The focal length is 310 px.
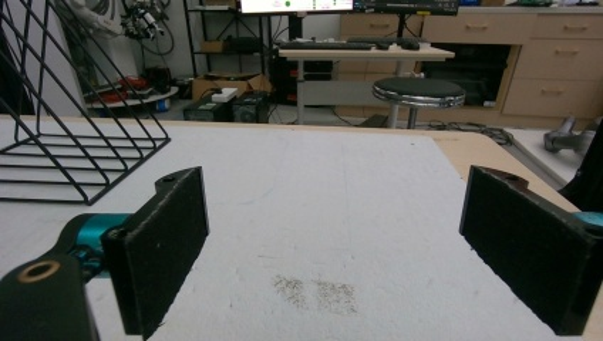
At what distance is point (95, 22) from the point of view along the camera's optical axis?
233.5 cm

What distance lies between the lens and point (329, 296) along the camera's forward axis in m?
0.187

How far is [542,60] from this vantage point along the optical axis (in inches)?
87.33

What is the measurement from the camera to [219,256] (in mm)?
218

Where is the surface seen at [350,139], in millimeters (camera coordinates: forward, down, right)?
(417, -40, 66)

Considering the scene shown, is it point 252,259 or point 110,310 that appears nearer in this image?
point 110,310

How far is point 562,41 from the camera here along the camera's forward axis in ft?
7.061

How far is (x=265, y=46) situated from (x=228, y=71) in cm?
51.0

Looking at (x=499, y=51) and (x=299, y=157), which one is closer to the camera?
(x=299, y=157)

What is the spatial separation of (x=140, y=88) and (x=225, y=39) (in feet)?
3.337

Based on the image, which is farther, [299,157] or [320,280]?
[299,157]

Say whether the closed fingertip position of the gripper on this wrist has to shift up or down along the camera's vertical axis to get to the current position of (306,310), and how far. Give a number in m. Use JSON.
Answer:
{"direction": "down", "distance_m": 0.075}

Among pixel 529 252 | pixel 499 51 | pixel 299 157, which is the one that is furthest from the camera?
pixel 499 51

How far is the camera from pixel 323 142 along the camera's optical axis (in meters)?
0.406

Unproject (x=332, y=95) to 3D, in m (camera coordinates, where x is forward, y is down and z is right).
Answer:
(1.920, -0.459, 0.188)

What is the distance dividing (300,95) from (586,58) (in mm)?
2066

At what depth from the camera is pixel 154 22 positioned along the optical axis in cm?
271.8

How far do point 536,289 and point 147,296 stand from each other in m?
0.089

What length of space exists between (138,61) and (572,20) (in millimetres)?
3704

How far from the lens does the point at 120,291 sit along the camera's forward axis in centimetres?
6.0

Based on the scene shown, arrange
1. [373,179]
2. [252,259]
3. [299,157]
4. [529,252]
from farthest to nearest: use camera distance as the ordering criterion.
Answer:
[299,157], [373,179], [252,259], [529,252]

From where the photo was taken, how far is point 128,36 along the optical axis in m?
2.607

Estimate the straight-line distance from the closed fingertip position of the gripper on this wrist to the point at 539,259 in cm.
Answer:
6.4

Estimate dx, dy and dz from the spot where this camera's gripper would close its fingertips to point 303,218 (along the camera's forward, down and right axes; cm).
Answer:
(14.7, 3.4, -0.7)

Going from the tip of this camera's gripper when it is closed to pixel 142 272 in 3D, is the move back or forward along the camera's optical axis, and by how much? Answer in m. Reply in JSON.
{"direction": "back", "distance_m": 0.050}

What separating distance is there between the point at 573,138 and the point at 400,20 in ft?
4.038

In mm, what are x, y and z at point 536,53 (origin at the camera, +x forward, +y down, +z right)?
(2205, -839, 1691)
